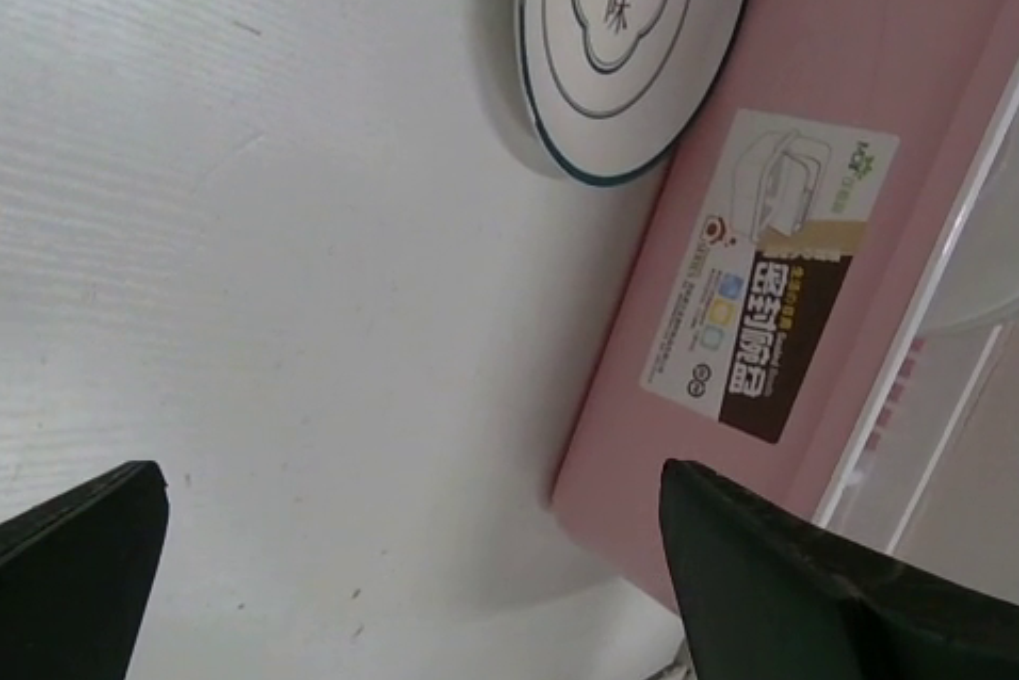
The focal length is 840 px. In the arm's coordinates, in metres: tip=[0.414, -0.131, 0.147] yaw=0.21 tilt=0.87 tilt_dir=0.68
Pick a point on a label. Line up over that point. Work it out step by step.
Label: at (796, 188)
Going straight down, the gripper lands at: (71, 281)
Gap right in the picture: about 0.312 m
Gap up in the picture: about -0.032 m, after correcting for the viewing angle (in raw pixels, the point is above the landing spot)
Picture right, in the arm's axes = (cos(yaw), sin(yaw)) = (cos(0.21), sin(0.21)) = (0.978, 0.208)
Picture up, in the arm's axes = (-sin(yaw), cos(yaw)) = (-0.208, 0.978)
Move = gap right * picture right + gap up * picture up = 0.312 * (0.978, 0.208) + (-0.032) * (-0.208, 0.978) = (0.312, 0.034) m
Goal = tip + move = (0.414, -0.131) + (0.312, 0.034) = (0.726, -0.097) m
Length of the move = sqrt(0.312^2 + 0.034^2) = 0.314 m
Already lined up (within 0.02 m)? 0.314 >= 0.02, so no
